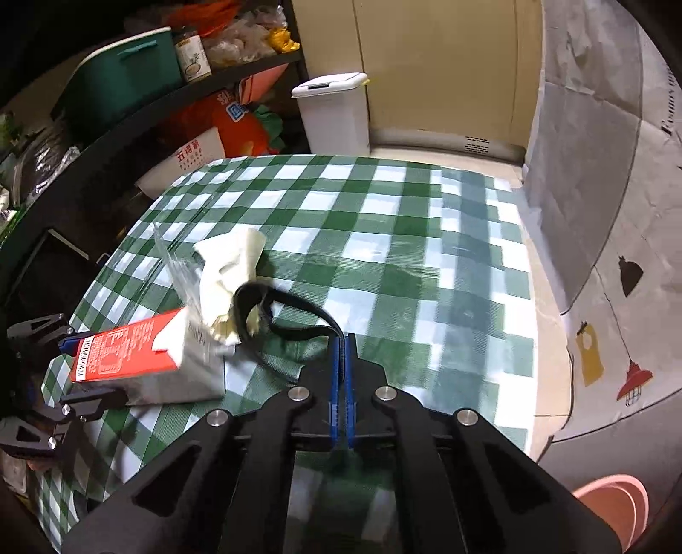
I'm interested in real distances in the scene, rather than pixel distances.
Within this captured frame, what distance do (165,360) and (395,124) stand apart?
1.023m

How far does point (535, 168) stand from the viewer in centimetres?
59.0

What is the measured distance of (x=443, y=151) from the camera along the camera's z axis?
0.897 meters

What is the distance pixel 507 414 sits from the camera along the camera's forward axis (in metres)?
0.107

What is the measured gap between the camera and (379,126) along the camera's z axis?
2.885ft

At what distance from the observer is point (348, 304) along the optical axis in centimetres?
16.8

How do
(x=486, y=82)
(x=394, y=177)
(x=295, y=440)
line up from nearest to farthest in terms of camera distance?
1. (x=295, y=440)
2. (x=394, y=177)
3. (x=486, y=82)

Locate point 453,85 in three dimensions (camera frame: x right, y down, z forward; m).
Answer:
(0.390, -0.671, 0.657)

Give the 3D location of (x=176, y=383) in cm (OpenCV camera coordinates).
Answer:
(-9.1, 5.7, 11.5)

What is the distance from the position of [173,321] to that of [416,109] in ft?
3.268

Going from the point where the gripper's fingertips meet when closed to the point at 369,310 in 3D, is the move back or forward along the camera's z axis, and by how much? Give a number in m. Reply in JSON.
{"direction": "forward", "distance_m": 0.034}

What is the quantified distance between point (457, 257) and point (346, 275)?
83 mm

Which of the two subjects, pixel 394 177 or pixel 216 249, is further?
pixel 394 177

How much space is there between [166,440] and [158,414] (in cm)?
2.1

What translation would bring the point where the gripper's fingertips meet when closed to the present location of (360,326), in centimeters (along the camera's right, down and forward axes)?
(1.1, -0.8, 2.8)

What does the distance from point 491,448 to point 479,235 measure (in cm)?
17.5

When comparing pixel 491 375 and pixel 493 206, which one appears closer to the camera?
pixel 491 375

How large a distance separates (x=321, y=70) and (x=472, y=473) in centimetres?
105.1

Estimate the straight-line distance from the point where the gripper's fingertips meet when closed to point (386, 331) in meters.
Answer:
0.035

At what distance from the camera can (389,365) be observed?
5.47 inches

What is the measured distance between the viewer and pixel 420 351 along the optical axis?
140 mm

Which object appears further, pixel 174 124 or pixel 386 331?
pixel 174 124

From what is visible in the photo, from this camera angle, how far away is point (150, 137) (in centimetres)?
41.9

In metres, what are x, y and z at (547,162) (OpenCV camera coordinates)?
(0.578, -0.329, 0.506)

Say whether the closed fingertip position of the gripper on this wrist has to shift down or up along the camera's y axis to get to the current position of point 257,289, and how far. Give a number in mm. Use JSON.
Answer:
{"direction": "up", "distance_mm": 31}

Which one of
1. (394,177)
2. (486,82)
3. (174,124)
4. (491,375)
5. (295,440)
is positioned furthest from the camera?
(486,82)

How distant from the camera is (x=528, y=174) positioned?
65.0 centimetres
